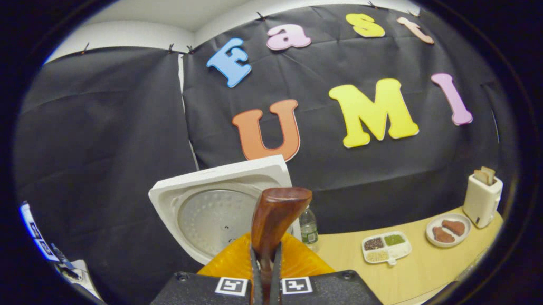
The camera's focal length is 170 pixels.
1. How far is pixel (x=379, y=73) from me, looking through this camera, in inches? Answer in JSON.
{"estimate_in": 22.6}
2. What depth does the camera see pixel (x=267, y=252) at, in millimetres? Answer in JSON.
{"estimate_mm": 97}
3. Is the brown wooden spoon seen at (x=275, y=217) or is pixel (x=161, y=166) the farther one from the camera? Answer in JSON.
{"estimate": "pixel (x=161, y=166)"}
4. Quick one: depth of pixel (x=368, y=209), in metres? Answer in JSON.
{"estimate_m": 0.586}
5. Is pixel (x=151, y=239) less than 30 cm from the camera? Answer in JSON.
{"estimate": false}
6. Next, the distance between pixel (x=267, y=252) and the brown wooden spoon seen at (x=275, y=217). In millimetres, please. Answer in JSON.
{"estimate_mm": 39}
